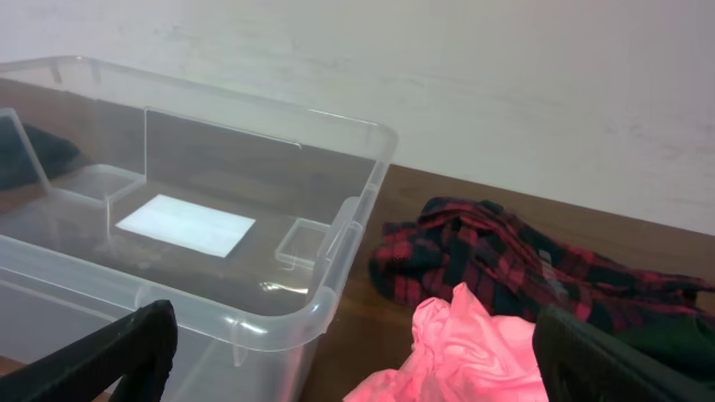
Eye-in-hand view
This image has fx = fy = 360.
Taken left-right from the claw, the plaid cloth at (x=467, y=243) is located 10.5 centimeters to the right.
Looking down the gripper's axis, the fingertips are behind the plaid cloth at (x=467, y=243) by 22.1 centimeters.
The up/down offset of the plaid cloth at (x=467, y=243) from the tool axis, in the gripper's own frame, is 10.8 centimeters down.
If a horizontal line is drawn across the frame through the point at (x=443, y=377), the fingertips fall above it.
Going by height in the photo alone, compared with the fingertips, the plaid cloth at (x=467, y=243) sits higher.
